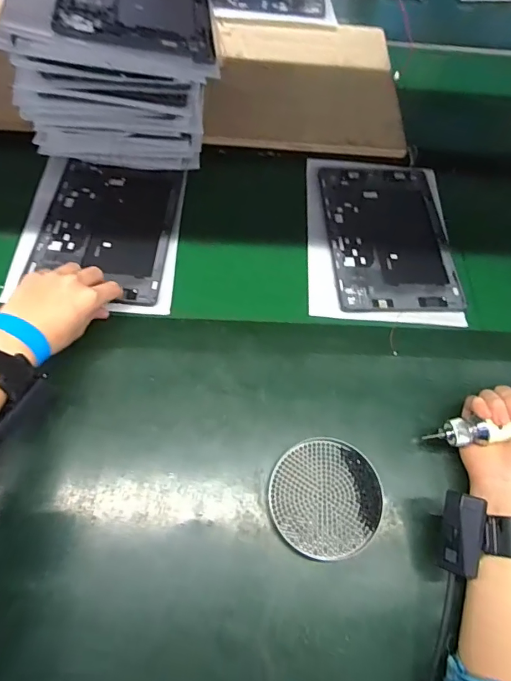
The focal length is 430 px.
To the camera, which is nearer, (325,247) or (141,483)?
(141,483)

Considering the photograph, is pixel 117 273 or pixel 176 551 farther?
pixel 117 273

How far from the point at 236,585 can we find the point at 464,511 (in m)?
0.220

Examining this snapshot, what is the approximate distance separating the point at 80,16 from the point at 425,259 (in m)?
0.503

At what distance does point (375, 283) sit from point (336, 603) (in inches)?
14.52

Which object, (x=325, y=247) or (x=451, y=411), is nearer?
(x=451, y=411)

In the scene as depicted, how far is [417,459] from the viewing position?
47.7cm

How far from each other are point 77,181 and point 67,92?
0.131 m

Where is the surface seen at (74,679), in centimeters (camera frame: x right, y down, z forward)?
(-15.5, 29.0, 37.2)

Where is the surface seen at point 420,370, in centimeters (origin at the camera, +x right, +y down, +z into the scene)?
(19.7, 3.5, 51.9)

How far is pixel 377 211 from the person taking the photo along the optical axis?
63.0cm

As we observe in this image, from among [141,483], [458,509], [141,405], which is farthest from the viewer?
[141,405]

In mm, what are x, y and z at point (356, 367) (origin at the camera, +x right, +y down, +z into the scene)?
(121, 33, 523)

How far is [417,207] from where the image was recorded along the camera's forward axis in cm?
63.2

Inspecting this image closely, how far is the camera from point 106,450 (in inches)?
18.20

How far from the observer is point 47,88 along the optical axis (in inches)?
19.72

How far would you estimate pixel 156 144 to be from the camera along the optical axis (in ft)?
1.912

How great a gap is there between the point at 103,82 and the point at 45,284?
24.3 cm

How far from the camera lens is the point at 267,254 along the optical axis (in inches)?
22.97

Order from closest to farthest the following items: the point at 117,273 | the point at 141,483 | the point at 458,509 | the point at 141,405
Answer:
the point at 458,509
the point at 141,483
the point at 141,405
the point at 117,273

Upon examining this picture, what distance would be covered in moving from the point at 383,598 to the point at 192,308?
1.213 ft

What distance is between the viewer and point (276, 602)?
405 mm

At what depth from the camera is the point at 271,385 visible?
494 millimetres
